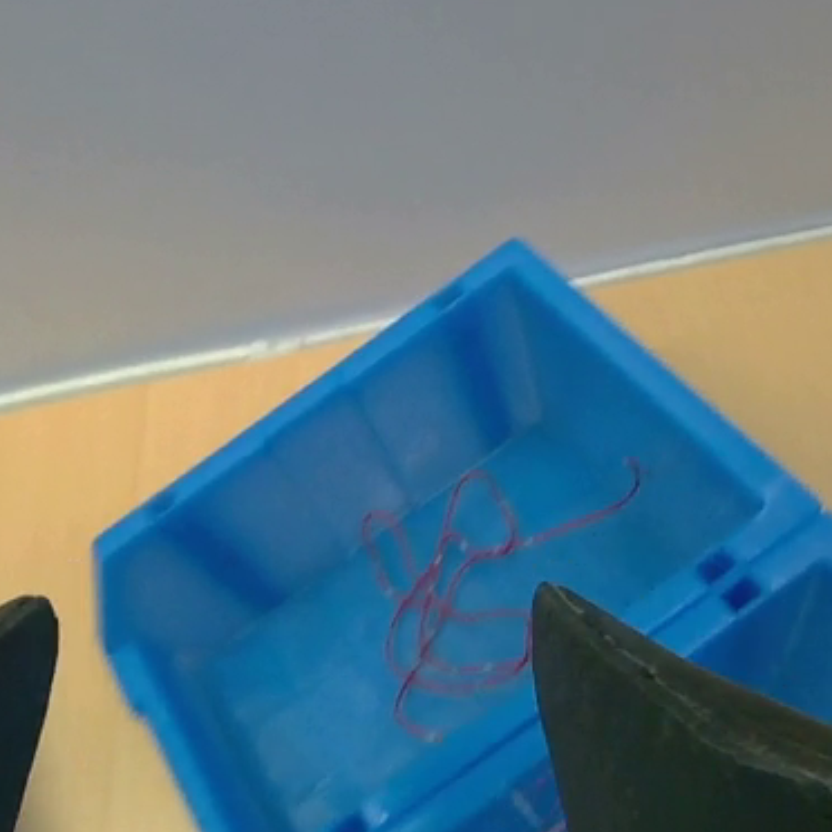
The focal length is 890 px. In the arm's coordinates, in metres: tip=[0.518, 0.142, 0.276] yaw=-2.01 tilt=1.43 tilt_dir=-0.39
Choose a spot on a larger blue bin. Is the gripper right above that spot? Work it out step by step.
Larger blue bin: at (817, 625)
Spot straight below the gripper: (455, 787)
Offset right in the image ≈ 0.113 m
Offset up in the image ≈ 0.046 m
Image right, in the arm's axes = (cos(yaw), sin(yaw)) = (cos(-2.01), sin(-2.01)) = (-0.425, -0.905)
Image up, in the arm's axes = (-sin(yaw), cos(yaw)) = (0.905, -0.425)
Move = offset right × image right + offset up × image up = 0.113 × (-0.425, -0.905) + 0.046 × (0.905, -0.425) = (-0.006, -0.122) m
Goal = tip + move = (0.518, 0.142) + (-0.006, -0.122) = (0.512, 0.020) m
Distance to move = √((-0.006)² + (-0.122)²) = 0.122 m
Lined up (within 0.02 m)? 0.122 ≥ 0.02, so no
